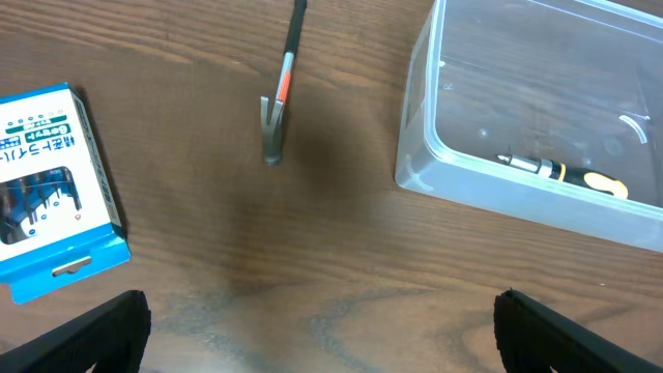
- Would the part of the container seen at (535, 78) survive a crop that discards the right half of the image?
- No.
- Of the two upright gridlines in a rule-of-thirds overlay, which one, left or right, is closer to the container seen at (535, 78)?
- Right.
